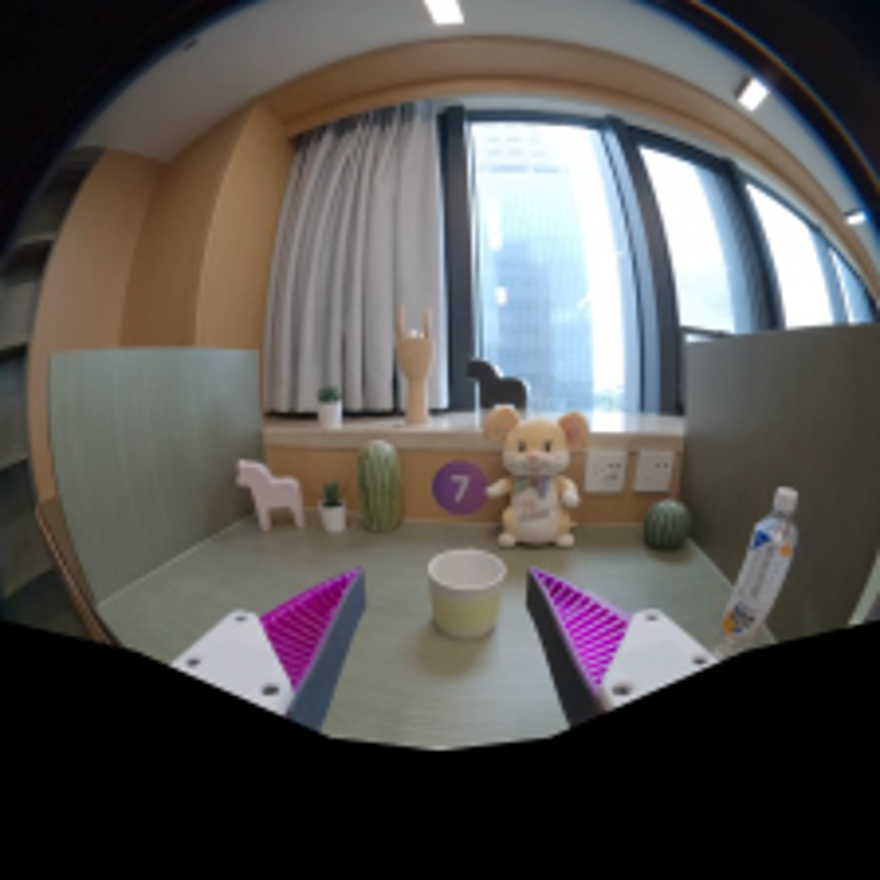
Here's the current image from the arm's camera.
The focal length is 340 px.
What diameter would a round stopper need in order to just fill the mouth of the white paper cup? 3.5 inches
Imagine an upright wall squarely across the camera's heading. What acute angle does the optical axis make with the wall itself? 80 degrees
